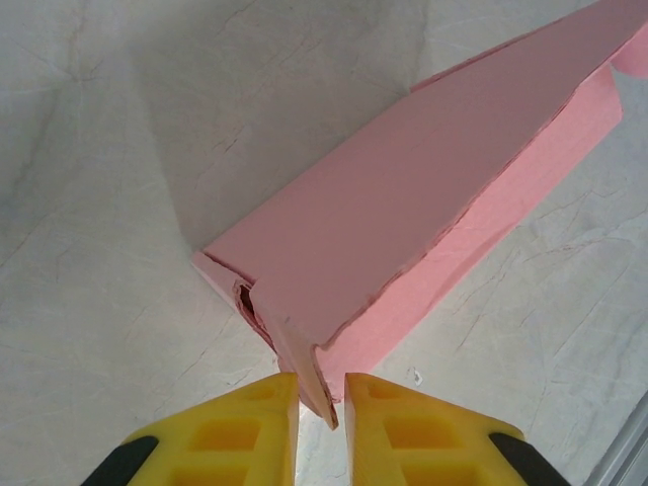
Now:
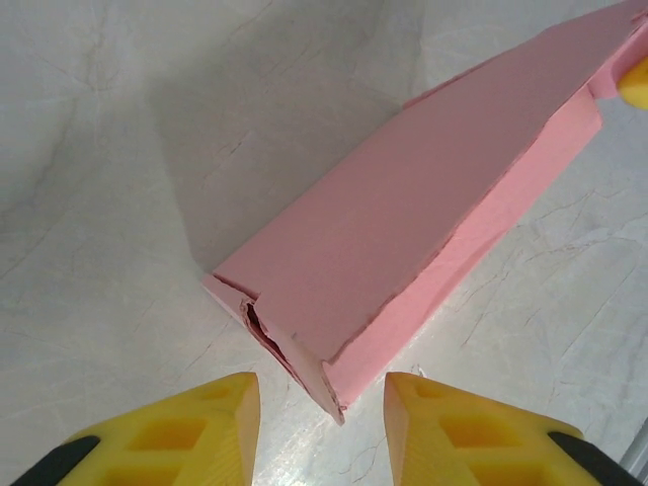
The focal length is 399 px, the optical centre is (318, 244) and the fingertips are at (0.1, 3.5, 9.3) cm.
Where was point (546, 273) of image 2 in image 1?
[542, 274]
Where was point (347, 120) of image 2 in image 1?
[348, 116]
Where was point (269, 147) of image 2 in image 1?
[266, 143]
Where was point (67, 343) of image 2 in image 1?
[53, 354]
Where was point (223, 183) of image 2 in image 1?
[218, 182]
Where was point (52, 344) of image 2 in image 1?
[36, 355]
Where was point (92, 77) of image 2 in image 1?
[74, 66]
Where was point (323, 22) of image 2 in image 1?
[324, 10]
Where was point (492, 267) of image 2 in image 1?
[490, 269]
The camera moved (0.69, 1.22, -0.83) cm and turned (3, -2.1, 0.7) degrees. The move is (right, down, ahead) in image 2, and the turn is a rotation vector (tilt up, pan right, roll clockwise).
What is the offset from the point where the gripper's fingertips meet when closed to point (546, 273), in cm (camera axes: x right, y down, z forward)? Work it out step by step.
Match in image 1: (542, 274)
Lens distortion: small
Corrected for the turn = (542, 274) rotated by (-3, 2.1, -0.7) degrees = (563, 293)
Disparity in y = 293 - 273 = 20 px
Pixels from centre = 293 - 244 = 49 px
Depth = (focal length × move down - pixels from centre × move ahead) / disparity = (399 × 1.22 - 49 × (-0.83)) / 20 = (486.78 - (-40.67)) / 20 = 527.45 / 20 = 26.4 cm
Right of the camera ≈ 15.3 cm
Down from the camera ≈ 2.0 cm
From the fingertips = (right, down, depth) - fingertips = (15.3, 2.0, 26.4) - (0.1, 3.5, 9.3) = (15.2, -1.5, 17.1) cm
If I closed now, would that point be between the fingertips? no
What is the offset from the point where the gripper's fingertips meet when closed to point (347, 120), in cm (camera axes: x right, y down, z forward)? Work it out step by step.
Match in image 1: (348, 116)
Lens distortion: small
Corrected for the turn = (348, 116) rotated by (-3, 2.1, -0.7) degrees = (361, 138)
Disparity in y = 138 - 120 = 18 px
Pixels from centre = 138 - 244 = -106 px
Depth = (focal length × move down - pixels from centre × move ahead) / disparity = (399 × 1.22 - (-106) × (-0.83)) / 18 = (486.78 - 87.98) / 18 = 398.8 / 18 = 22.2 cm
Right of the camera = (x - centre x) × depth / focal length = (347 - 318) × 22.2 / 399 = 1.6 cm
Down from the camera = (y - centre y) × depth / focal length = (120 - 244) × 22.2 / 399 = -6.9 cm
From the fingertips = (right, down, depth) - fingertips = (1.6, -6.9, 22.2) - (0.1, 3.5, 9.3) = (1.5, -10.4, 12.9) cm
If I closed now, would that point be between the fingertips? no
